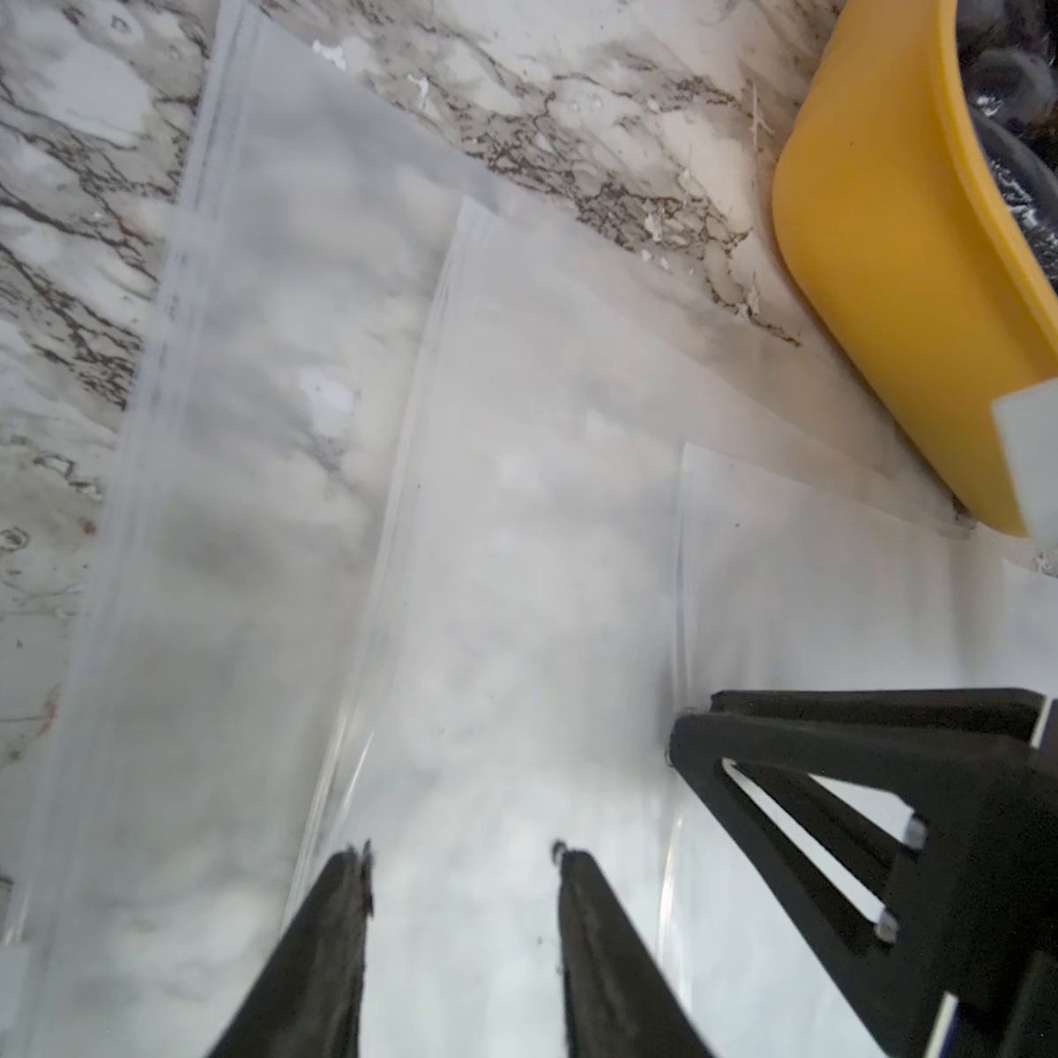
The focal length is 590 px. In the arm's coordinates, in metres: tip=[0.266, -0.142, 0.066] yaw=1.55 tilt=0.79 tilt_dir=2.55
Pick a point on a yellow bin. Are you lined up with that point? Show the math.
Yellow bin: at (905, 255)
Where the gripper would land if lowered vertically: (346, 801)
Gap right in the image ≈ 0.178 m
Gap up in the image ≈ 0.160 m
Image right, in the arm's axes = (cos(yaw), sin(yaw)) = (cos(1.55), sin(1.55)) = (0.021, 1.000)
Image up, in the arm's axes = (-sin(yaw), cos(yaw)) = (-1.000, 0.021)
Move = gap right × image right + gap up × image up = 0.178 × (0.021, 1.000) + 0.160 × (-1.000, 0.021) = (-0.156, 0.181) m
Goal = tip + move = (0.266, -0.142) + (-0.156, 0.181) = (0.110, 0.039) m
Length of the move = √((-0.156)² + 0.181²) = 0.239 m
Lined up (within 0.02 m)? 0.239 ≥ 0.02, so no
